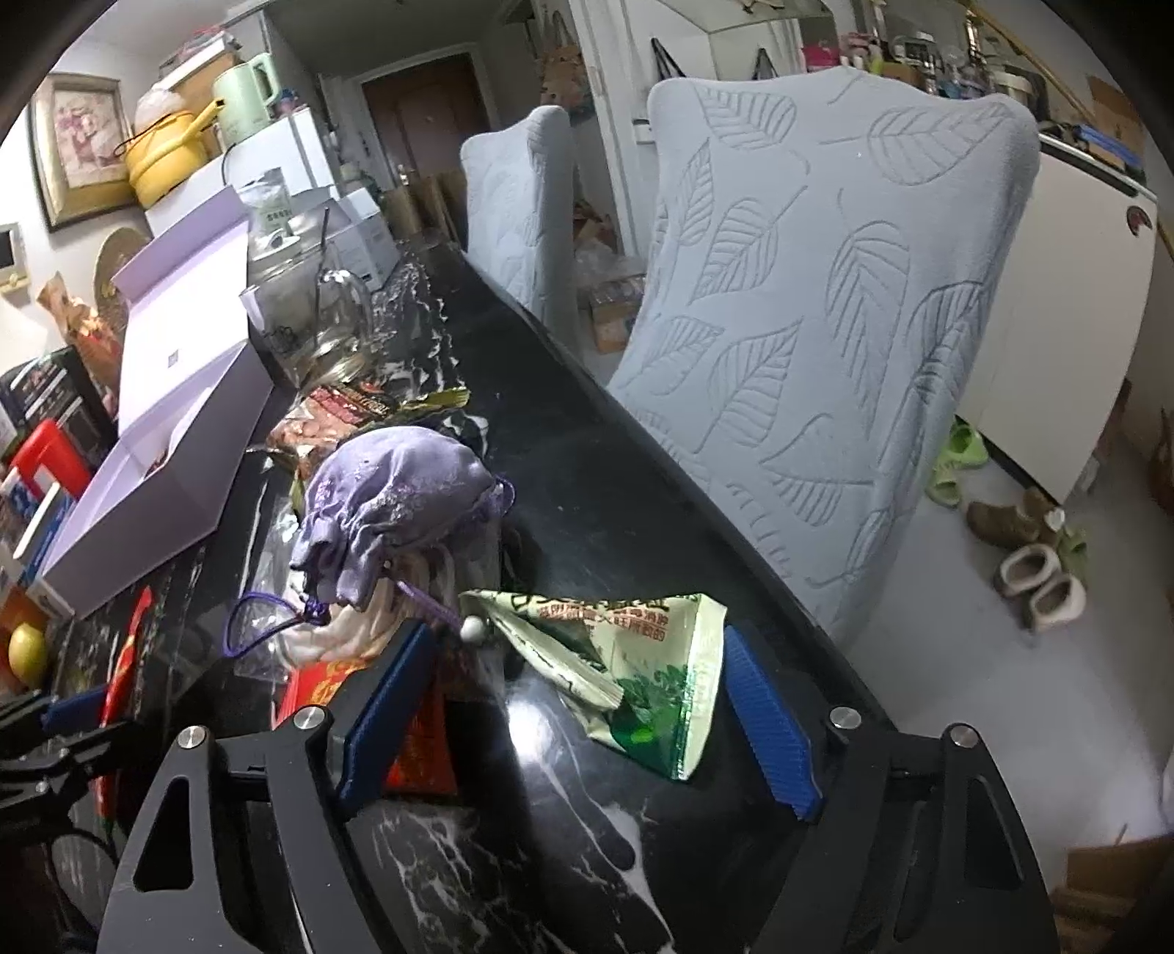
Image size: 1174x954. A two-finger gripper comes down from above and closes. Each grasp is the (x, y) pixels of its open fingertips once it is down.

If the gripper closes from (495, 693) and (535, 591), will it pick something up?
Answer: Yes

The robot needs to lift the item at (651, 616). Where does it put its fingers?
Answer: [[341, 659], [498, 459]]

